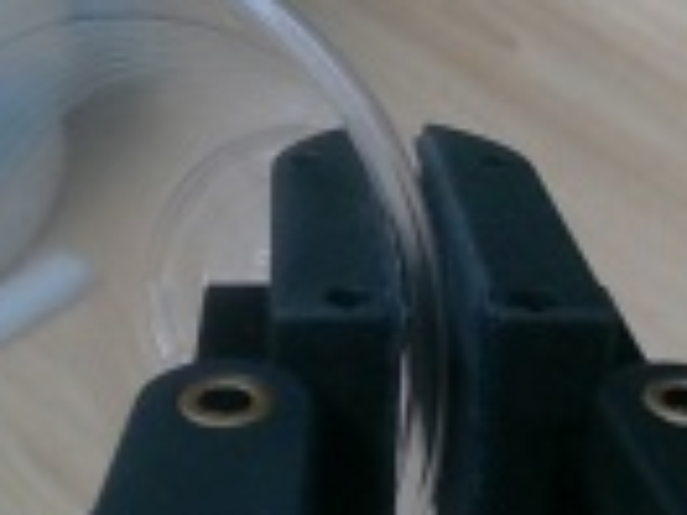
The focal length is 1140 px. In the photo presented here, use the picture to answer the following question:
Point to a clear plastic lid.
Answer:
(39,200)

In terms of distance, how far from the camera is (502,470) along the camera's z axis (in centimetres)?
8.1

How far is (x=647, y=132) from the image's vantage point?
291 mm

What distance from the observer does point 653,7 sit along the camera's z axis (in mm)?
324

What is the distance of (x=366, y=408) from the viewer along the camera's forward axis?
80 mm

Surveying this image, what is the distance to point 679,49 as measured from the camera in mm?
310

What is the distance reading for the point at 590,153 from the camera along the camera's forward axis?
0.945ft

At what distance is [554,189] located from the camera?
281mm
